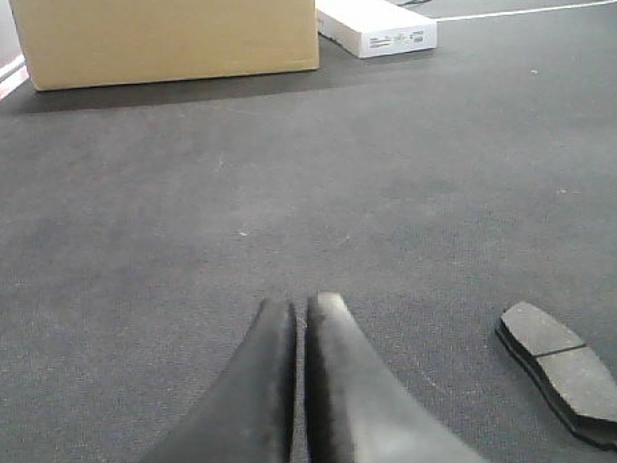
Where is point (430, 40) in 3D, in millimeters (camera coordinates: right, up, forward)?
(210, 327, 1107)

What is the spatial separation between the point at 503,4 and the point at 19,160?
113.3 cm

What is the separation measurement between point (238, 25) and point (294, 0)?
95 mm

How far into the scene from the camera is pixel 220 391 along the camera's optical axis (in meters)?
0.093

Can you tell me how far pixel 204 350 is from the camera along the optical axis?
0.419 m

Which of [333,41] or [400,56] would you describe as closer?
[400,56]

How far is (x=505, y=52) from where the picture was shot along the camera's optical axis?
3.463 feet

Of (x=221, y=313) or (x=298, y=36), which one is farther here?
(x=298, y=36)

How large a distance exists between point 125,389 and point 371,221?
0.246m

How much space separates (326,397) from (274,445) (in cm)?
1.3

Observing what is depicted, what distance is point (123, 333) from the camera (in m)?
0.441

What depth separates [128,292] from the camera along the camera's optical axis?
0.485 m

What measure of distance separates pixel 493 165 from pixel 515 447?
0.355 metres

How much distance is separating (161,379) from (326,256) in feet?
0.538

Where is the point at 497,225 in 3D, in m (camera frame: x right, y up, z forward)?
(0.153, 0.005, 0.531)

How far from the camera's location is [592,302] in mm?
432

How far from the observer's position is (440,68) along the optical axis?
997mm

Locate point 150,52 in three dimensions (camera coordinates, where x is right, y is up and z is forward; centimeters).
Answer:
(-24.6, 27.9, 100.7)

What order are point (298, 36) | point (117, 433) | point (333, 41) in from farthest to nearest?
point (333, 41) > point (298, 36) > point (117, 433)

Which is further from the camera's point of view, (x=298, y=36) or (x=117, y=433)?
(x=298, y=36)

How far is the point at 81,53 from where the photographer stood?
1.001m

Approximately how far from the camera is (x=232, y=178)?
660mm

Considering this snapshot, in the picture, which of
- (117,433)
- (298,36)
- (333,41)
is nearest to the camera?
(117,433)
